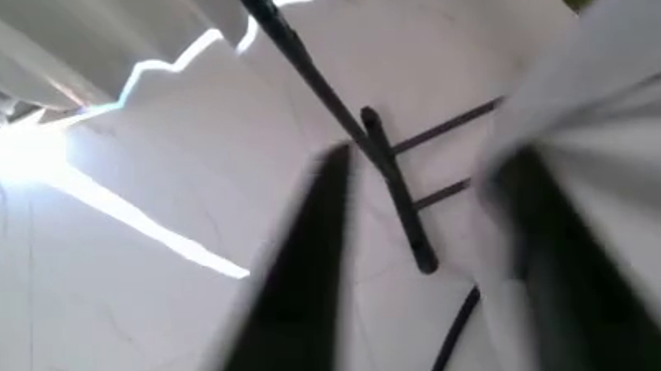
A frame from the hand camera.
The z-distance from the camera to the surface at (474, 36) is 48.5in.
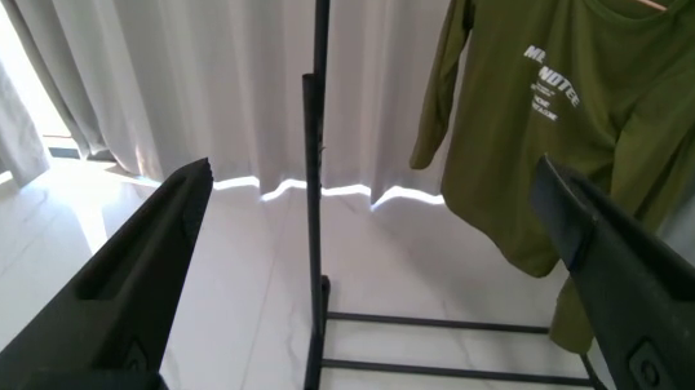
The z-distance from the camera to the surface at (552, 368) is 43.6in.
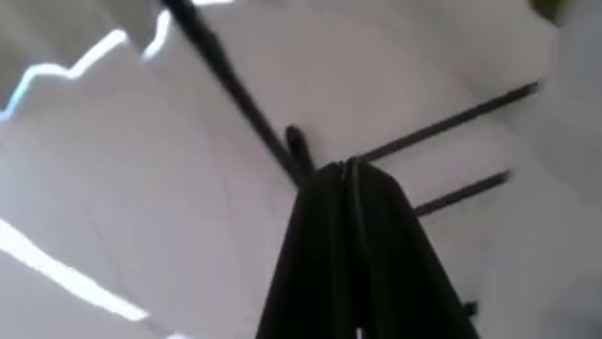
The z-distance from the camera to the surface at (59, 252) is 51.0in.
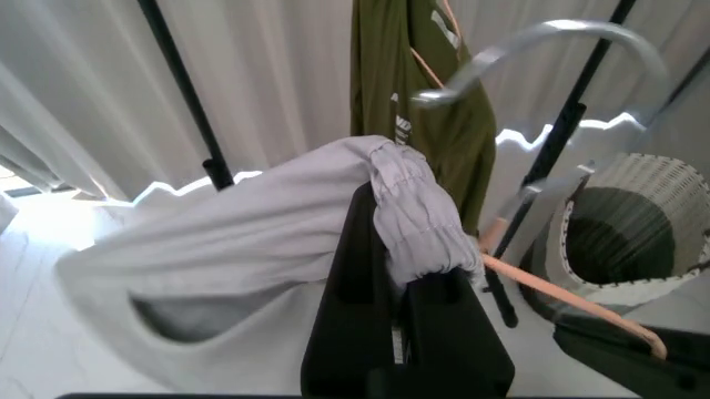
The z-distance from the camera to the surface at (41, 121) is 48.3in.
